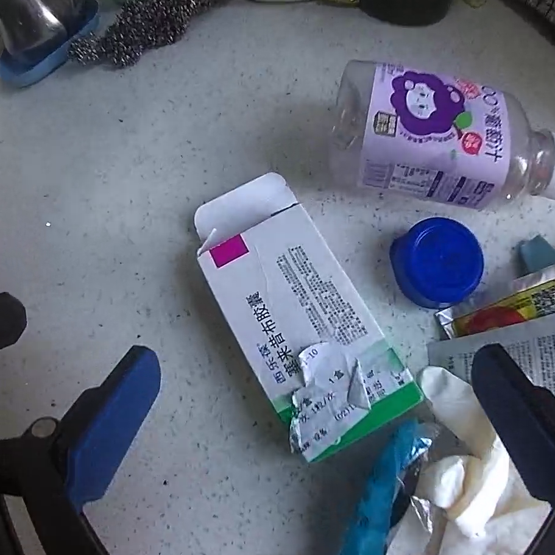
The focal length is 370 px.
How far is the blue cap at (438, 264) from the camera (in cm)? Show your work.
Actual span ~ 4.4 cm
Edge pixels: (420, 221), (455, 304)
Span in pixels = sqrt((455 - 420)**2 + (304 - 221)**2) = 90 px
Distance from the camera = focal length * actual span / span in pixels = 370 * 4.4 / 90 = 18.1 cm
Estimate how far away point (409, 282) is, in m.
0.170
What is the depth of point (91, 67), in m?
0.258
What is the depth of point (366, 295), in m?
0.184
